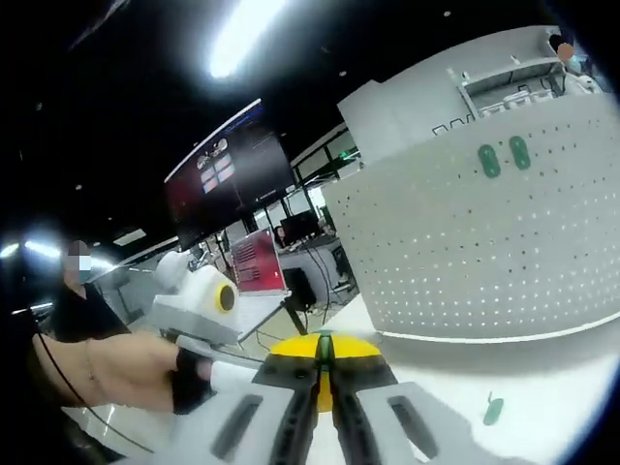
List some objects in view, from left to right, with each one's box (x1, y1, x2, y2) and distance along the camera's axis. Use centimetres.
1. large black monitor: [165, 100, 294, 250], 61.3 cm
2. black computer monitor: [281, 210, 321, 244], 317.6 cm
3. black office chair: [283, 268, 317, 312], 266.2 cm

